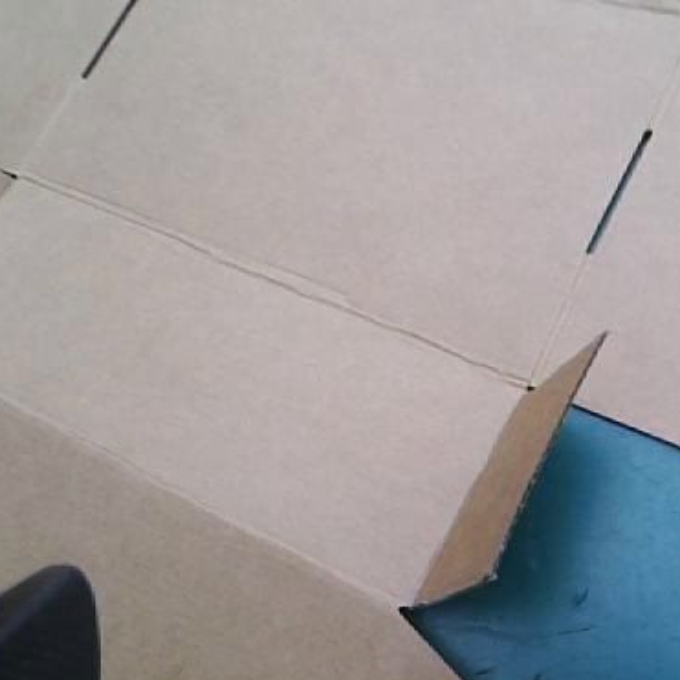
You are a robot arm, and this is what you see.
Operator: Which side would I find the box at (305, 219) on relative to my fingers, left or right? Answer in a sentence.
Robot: The box at (305, 219) is positioned to the gripper's left.
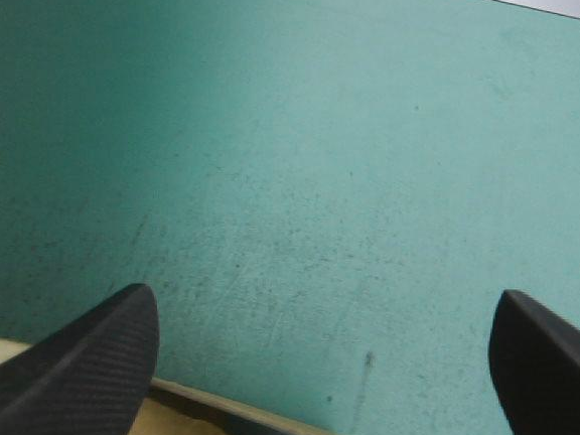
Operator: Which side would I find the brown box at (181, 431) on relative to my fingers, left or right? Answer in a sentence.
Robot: The brown box at (181, 431) is positioned to the gripper's left.
